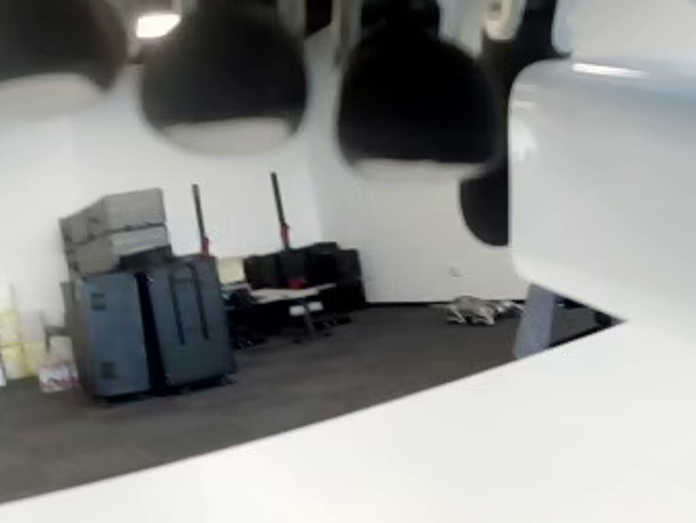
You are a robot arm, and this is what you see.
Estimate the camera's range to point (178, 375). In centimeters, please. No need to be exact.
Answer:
approximately 447 cm
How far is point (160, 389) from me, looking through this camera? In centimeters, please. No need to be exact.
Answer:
approximately 449 cm
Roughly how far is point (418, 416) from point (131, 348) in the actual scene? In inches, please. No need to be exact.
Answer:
approximately 158 in
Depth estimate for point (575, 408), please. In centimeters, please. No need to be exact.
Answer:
approximately 52 cm
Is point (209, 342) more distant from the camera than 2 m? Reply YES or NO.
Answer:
YES
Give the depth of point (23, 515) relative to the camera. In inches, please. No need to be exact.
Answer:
approximately 18 in
